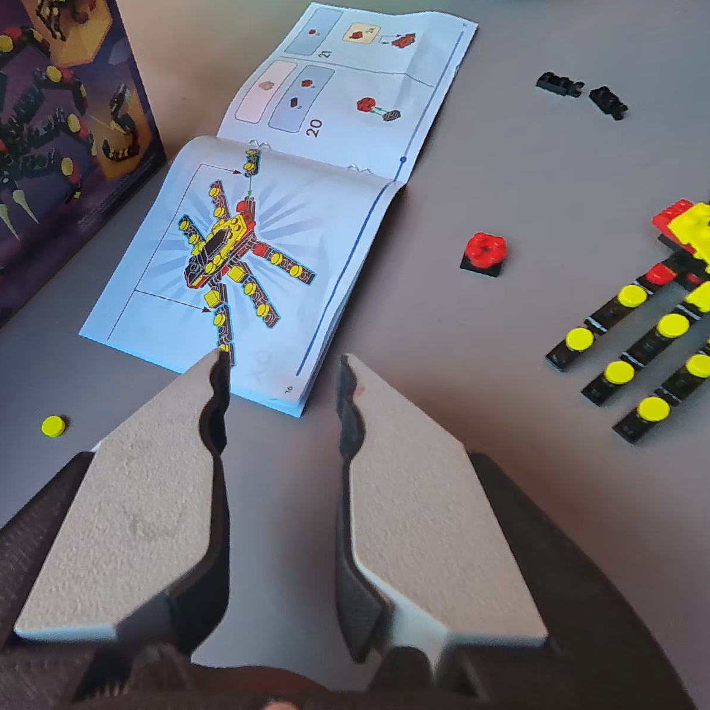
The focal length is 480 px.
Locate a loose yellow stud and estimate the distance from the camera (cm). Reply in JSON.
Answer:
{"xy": [52, 426], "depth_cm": 16.4}

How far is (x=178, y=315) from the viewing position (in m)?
0.189

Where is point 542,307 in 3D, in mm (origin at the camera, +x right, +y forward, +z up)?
(72, 209, 17)

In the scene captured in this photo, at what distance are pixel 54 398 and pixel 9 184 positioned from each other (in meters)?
0.082

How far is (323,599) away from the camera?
0.477 feet

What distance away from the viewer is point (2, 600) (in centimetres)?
5.7

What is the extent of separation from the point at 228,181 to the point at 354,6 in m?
0.179

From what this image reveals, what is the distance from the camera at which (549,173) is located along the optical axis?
0.249 m

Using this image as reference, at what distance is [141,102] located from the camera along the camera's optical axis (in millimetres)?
213

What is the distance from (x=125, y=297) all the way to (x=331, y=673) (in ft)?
0.535

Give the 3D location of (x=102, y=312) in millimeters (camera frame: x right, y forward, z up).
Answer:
(-110, 193, 17)

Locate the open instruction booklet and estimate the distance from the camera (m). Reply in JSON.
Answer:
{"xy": [271, 201], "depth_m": 0.213}

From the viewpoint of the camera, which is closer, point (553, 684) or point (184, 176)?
point (553, 684)

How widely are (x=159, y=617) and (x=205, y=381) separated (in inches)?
2.36

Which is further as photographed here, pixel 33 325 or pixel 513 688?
pixel 33 325

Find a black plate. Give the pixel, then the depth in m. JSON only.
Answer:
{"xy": [480, 270], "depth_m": 0.215}

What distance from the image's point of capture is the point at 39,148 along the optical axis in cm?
17.4

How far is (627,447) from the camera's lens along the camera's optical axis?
0.592ft

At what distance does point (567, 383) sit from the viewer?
0.192 meters

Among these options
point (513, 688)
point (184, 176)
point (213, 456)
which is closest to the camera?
point (513, 688)
